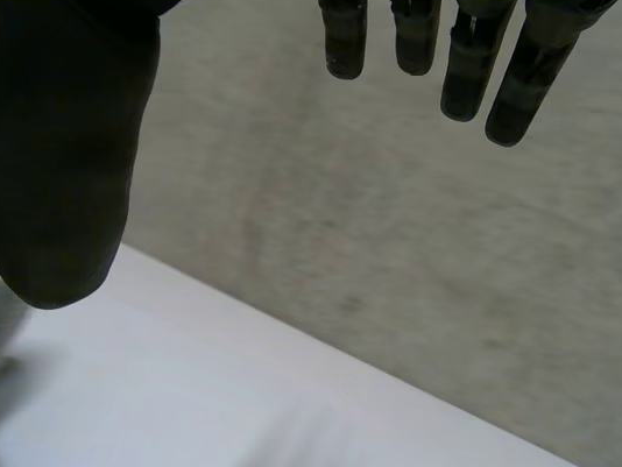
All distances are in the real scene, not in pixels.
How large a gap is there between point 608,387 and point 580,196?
0.860ft

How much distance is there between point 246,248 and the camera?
714 millimetres

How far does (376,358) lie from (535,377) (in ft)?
0.727

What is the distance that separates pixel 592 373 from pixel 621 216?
21.5 centimetres

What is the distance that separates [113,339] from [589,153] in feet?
2.065

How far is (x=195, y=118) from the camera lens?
71.7 cm

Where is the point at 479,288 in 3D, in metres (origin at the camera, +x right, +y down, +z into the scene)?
(0.235, 0.077, 0.633)

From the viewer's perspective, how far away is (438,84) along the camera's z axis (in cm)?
62.5

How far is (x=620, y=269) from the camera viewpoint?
0.586 metres

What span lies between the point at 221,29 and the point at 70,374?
1.698 ft

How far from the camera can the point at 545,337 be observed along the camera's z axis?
2.022 ft

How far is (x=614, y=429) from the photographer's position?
23.73 inches

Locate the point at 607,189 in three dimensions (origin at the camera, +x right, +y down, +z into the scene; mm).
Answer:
(386, -58, 582)

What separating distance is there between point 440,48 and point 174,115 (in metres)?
0.410

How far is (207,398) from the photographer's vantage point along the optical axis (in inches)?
19.19

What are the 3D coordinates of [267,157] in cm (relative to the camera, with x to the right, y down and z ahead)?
(-6.5, -11.4, 69.4)

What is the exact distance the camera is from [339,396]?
0.576 m

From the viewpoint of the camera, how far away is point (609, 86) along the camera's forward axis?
0.572 m
